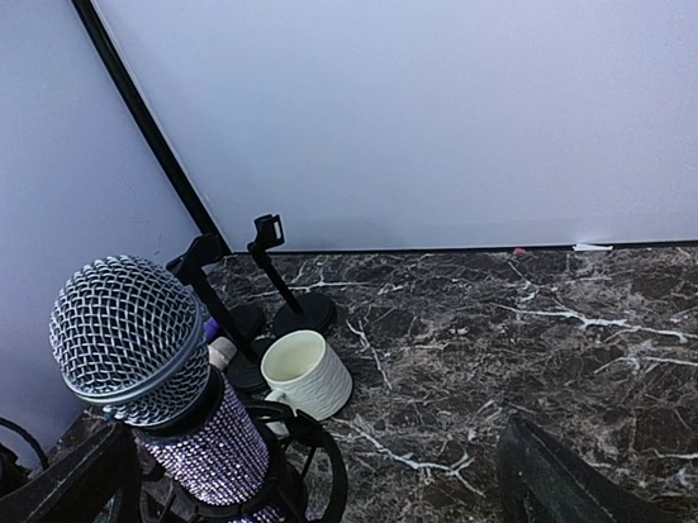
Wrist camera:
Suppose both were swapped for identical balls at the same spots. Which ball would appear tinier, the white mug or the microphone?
the white mug
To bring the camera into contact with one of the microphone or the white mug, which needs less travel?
the microphone
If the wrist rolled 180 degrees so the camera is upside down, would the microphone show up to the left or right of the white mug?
right
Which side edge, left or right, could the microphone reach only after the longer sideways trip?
right
